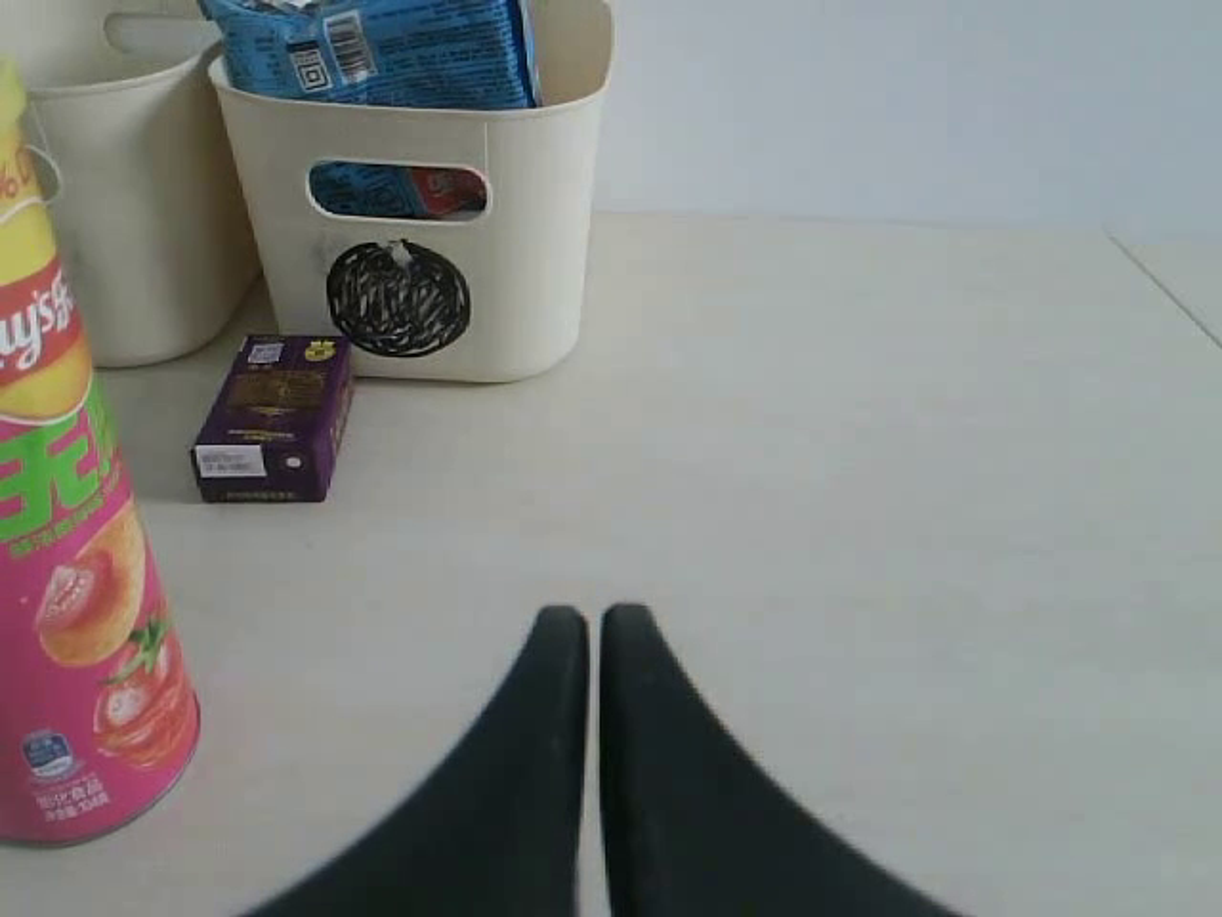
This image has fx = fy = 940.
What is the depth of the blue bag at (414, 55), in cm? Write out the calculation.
Physical span ≈ 13.8 cm
Opposite edges: (224, 55), (533, 55)
Span in pixels = 533 - 224 = 309 px
Distance = focal length × physical span / span in pixels = 940 × 13.8 / 309 = 42.0 cm
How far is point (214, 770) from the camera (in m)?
0.29
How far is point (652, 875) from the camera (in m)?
0.06
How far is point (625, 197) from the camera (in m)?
0.66
